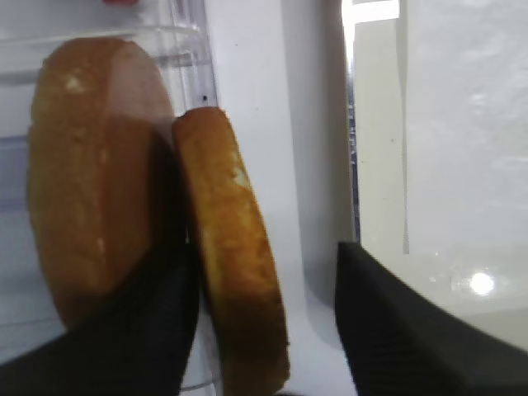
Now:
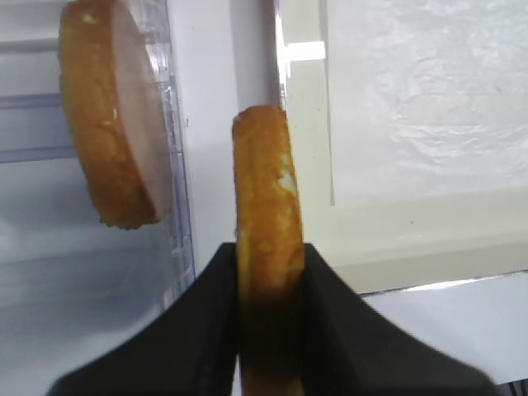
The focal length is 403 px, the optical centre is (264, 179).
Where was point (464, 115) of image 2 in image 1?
out of view
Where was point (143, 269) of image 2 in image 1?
hidden
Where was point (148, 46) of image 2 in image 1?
[183, 70]
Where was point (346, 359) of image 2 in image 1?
on the gripper
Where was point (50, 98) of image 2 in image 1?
hidden
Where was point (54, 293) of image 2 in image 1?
hidden
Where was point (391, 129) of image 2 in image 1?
[482, 160]
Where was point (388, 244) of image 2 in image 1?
[471, 295]
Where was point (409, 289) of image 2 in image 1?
hidden
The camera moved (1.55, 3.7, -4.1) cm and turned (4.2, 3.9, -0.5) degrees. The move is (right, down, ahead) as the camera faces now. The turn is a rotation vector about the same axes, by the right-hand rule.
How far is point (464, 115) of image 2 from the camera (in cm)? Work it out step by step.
Match in image 1: out of view, so can't triangulate
Depth ≈ 25.5 cm
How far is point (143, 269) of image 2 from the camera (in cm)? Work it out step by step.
Match in image 1: hidden, so can't triangulate
Depth ≈ 24.1 cm
